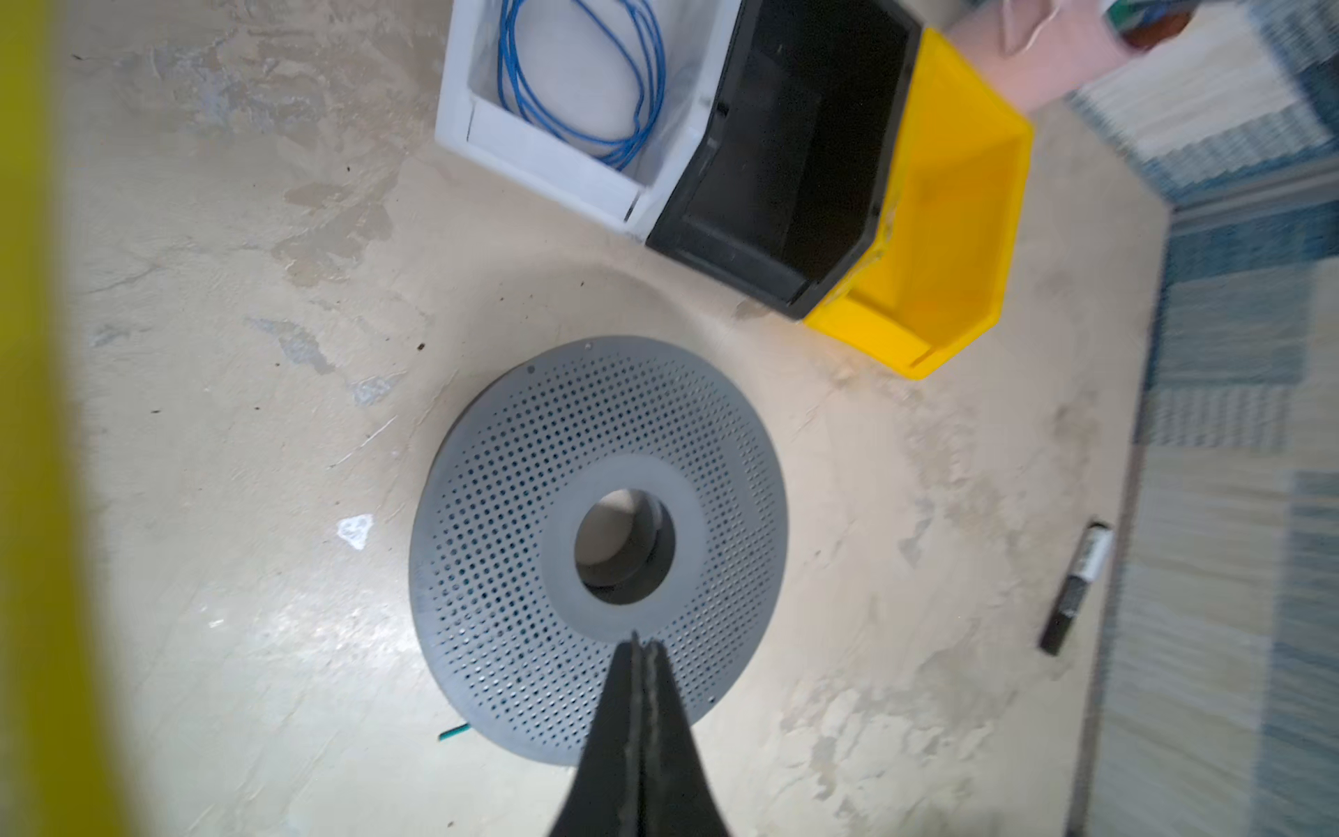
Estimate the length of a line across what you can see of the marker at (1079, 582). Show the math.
Real size ≈ 14.9 cm
Opposite edges: (1048, 654), (1106, 523)
Size in the image = √((1106 - 1048)² + (654 - 523)²) = 143 px
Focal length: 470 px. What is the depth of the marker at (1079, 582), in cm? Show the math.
Distance = focal length · real size / size in the image = 470 · 14.9 / 143 = 49.0 cm
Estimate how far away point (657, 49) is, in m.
0.290
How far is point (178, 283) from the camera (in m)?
0.222
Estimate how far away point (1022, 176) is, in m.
0.335
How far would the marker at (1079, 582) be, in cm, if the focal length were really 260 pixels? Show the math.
Distance = focal length · real size / size in the image = 260 · 14.9 / 143 = 27.1 cm
